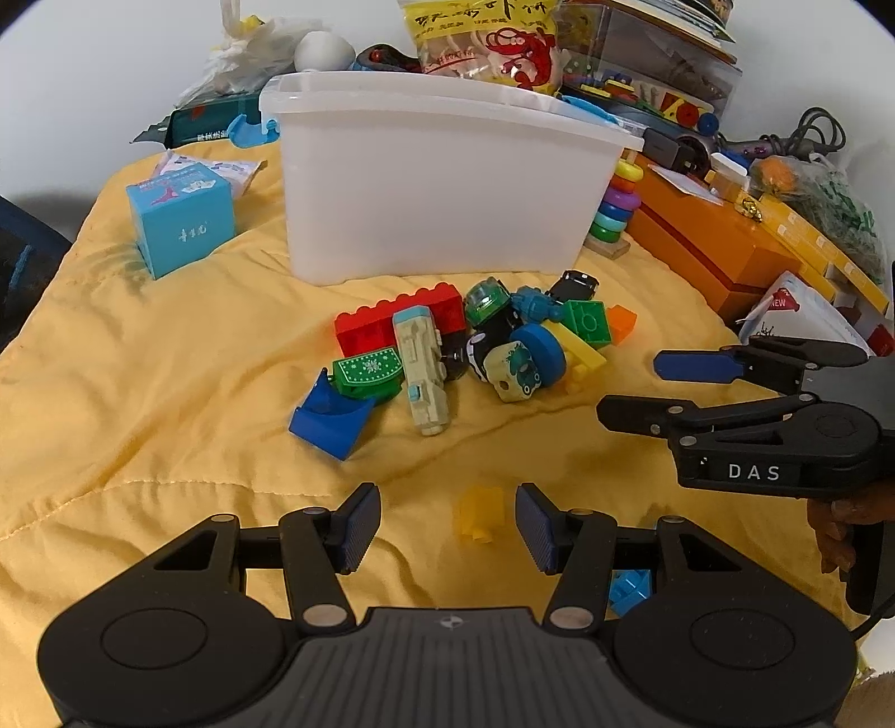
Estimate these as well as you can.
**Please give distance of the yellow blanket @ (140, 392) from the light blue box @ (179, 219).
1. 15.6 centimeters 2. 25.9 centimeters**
1

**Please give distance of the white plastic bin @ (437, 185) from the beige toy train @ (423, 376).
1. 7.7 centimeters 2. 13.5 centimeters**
2

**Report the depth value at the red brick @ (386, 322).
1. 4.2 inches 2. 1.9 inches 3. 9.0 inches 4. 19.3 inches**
3

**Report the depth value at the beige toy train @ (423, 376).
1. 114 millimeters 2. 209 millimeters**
2

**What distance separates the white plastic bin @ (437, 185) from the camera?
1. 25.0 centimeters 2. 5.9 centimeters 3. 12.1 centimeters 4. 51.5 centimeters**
1

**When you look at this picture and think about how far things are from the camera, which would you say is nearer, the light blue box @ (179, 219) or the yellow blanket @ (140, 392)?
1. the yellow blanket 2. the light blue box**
1

